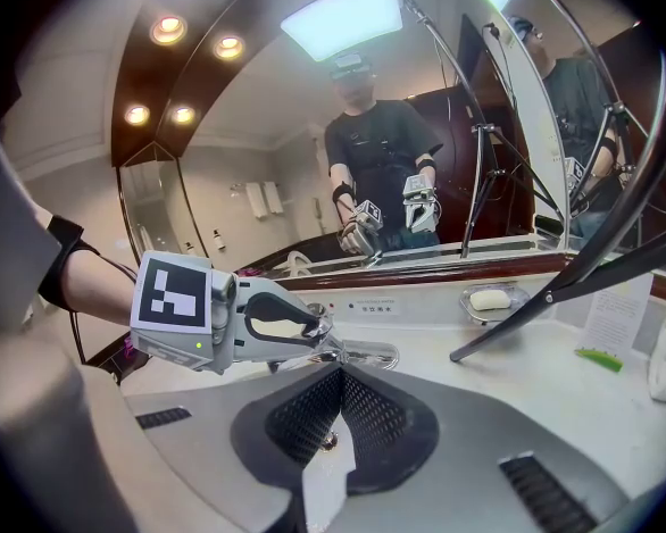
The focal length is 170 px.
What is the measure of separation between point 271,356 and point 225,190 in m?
1.782

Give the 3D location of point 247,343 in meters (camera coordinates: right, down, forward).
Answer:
(-0.090, 0.079, 0.160)

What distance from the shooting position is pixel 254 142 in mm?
1644

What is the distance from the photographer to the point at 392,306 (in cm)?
32.6

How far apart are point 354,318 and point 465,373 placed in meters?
0.251

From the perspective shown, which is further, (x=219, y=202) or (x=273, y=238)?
(x=273, y=238)

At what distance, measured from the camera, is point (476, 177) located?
32.5 cm

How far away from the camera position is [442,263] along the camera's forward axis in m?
0.259

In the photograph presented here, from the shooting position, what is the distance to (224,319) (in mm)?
145

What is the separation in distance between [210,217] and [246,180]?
0.573m

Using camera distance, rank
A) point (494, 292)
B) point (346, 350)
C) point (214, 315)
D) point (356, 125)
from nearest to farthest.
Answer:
1. point (214, 315)
2. point (494, 292)
3. point (346, 350)
4. point (356, 125)

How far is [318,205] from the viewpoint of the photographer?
75.38 inches

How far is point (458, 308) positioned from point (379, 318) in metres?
0.162

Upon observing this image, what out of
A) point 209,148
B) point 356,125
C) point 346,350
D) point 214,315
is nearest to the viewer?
point 214,315

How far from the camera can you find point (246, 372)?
1.103 feet

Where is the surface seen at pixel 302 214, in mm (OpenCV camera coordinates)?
(-366, -632, 2029)

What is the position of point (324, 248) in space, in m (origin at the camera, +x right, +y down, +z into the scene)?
(-0.104, -0.220, 2.068)

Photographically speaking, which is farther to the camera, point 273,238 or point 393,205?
point 273,238

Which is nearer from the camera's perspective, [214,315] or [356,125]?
[214,315]

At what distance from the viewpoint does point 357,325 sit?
1.254 feet

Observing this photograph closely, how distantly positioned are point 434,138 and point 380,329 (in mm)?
848

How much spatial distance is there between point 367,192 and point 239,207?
1.323 metres

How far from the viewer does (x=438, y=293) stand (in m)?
0.271
